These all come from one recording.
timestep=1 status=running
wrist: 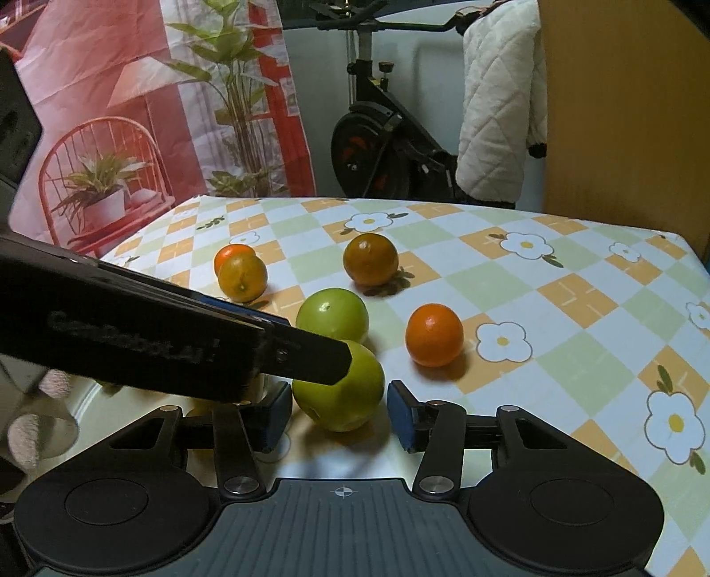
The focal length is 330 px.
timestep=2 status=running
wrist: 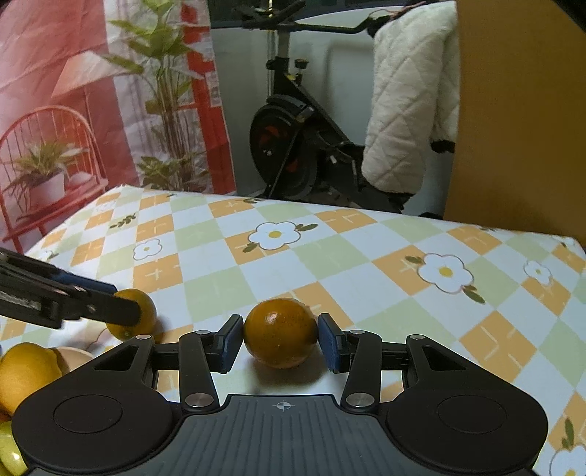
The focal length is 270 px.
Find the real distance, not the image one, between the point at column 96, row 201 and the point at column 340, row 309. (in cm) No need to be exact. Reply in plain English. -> The distance is about 55 cm.
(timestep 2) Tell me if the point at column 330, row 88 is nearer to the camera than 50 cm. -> no
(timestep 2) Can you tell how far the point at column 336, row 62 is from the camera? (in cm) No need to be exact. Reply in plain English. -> About 102 cm from the camera.
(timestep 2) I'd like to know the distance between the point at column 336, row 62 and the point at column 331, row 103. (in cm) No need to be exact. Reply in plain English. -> It's about 22 cm.
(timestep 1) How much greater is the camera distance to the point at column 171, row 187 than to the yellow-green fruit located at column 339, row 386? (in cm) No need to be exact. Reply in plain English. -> By about 75 cm.
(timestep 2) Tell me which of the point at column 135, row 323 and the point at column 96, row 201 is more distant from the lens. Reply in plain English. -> The point at column 96, row 201 is further away.
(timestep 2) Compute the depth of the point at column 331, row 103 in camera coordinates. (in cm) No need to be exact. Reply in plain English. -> Roughly 117 cm from the viewpoint.
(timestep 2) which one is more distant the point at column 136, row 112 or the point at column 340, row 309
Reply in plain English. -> It would be the point at column 136, row 112.
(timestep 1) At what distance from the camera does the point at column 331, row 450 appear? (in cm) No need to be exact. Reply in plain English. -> Roughly 17 cm from the viewpoint.
